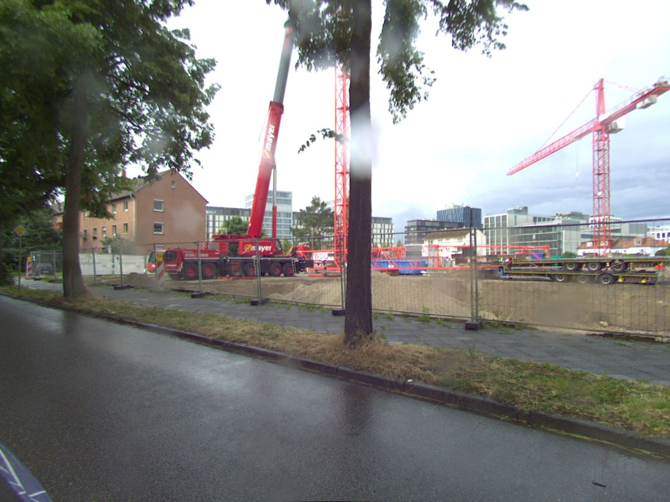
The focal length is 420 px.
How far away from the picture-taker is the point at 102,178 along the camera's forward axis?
2669 centimetres

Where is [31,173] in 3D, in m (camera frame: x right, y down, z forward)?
(-15.91, -3.94, 21.87)

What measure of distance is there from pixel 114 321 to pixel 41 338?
2.28m

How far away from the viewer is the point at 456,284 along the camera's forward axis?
33.8 metres

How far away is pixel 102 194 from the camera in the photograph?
87.9 ft

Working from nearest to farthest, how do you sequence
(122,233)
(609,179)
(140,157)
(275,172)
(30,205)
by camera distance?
(140,157) < (30,205) < (275,172) < (122,233) < (609,179)

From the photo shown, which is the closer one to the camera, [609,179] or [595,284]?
[595,284]

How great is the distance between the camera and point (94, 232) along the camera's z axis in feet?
191

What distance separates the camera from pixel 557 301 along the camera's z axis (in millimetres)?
28571

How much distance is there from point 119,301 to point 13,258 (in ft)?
137

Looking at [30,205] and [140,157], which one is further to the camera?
[30,205]

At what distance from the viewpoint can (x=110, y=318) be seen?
1055 centimetres

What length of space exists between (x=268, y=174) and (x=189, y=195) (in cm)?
1812

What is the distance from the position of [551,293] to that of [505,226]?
24478 mm

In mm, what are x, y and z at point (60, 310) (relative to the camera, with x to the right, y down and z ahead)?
(-8610, 1811, 13124)

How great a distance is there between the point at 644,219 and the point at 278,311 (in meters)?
8.20

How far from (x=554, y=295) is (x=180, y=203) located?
43.8 metres

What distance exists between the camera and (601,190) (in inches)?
3144

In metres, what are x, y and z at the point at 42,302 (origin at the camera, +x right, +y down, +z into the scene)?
(-10.25, 1.75, 14.60)

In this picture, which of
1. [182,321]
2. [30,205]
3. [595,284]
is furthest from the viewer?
[595,284]

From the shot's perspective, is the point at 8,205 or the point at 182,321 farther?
the point at 8,205

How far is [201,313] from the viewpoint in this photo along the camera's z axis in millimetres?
10953

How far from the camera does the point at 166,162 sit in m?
16.6
